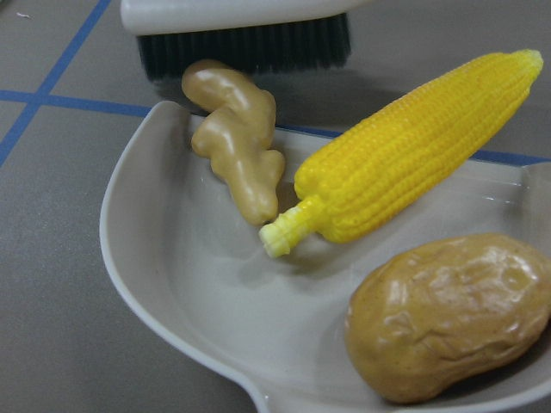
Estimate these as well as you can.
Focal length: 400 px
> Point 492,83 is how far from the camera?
9 inches
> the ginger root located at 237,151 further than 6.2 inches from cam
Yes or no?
Yes
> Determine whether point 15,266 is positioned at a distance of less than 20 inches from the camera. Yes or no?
Yes
